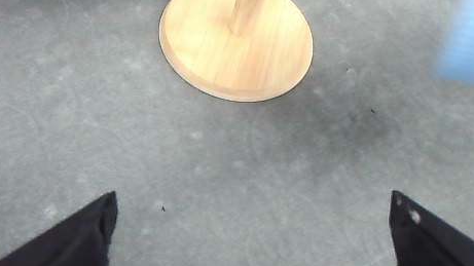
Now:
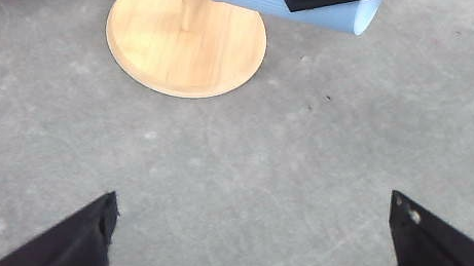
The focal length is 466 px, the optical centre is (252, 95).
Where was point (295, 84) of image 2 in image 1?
[340, 95]
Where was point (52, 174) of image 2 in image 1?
[102, 165]
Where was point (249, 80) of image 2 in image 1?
[294, 88]
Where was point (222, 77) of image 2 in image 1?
[269, 83]
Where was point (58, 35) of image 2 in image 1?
[113, 31]
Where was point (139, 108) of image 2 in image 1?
[187, 107]
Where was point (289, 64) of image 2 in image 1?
[334, 74]
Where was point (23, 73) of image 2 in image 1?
[79, 66]
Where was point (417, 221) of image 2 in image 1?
on the gripper
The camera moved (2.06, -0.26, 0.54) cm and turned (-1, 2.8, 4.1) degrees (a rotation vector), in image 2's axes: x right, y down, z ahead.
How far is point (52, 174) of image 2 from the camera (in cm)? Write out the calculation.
In image 1: (102, 165)
Lens distortion: small
Corrected for the turn = (102, 165) rotated by (1, -2.8, -4.1) degrees = (82, 169)
Shift in x = 82 − 52 = 30 px
Pixels from centre = 82 − 252 = -170 px
Depth = (focal length × move right − pixels from centre × move ahead) / shift = (466 × 2.06 − (-170) × 0.54) / 30 = (959.96 − (-91.8)) / 30 = 1051.76 / 30 = 35.1 cm
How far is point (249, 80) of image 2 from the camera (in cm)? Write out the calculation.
In image 1: (294, 88)
Lens distortion: small
Corrected for the turn = (294, 88) rotated by (1, -2.8, -4.1) degrees = (270, 78)
Shift in x = 270 − 249 = 21 px
Pixels from centre = 270 − 252 = 18 px
Depth = (focal length × move right − pixels from centre × move ahead) / shift = (466 × 2.06 − 18 × 0.54) / 21 = (959.96 − 9.72) / 21 = 950.24 / 21 = 45.2 cm
